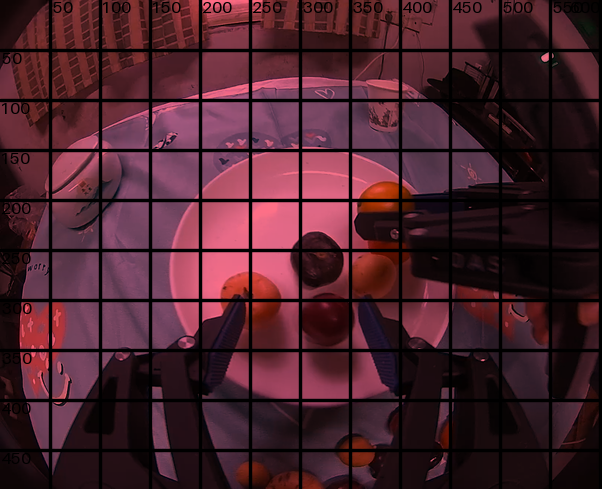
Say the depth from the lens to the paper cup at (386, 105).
Estimated at 0.304 m.

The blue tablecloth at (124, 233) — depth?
It's roughly 0.210 m from the lens.

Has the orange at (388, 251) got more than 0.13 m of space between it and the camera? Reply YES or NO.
YES

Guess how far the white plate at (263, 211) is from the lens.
0.232 m from the camera.

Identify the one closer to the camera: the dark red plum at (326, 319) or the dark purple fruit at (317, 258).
The dark red plum is the nearer one.

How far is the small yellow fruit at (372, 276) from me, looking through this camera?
It's roughly 0.165 m from the lens.

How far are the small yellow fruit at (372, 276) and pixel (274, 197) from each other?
Straight line: 0.131 m.

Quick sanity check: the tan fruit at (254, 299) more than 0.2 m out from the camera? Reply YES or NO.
NO

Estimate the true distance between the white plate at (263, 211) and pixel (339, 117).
My estimate is 0.238 m.

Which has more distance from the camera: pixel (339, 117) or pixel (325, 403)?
Pixel (339, 117) is farther.

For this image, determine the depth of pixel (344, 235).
About 0.222 m.

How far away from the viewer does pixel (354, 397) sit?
Around 0.121 m.

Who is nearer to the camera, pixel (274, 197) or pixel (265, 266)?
Pixel (265, 266) is closest.

